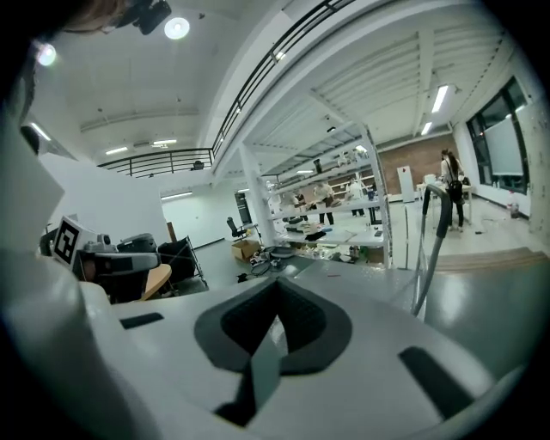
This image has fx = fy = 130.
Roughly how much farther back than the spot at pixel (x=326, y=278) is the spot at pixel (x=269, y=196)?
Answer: About 1.27 m.
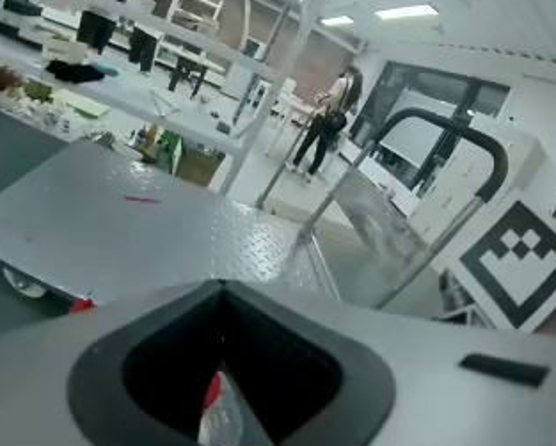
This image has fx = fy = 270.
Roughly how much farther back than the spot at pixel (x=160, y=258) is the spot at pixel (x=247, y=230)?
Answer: About 0.33 m.
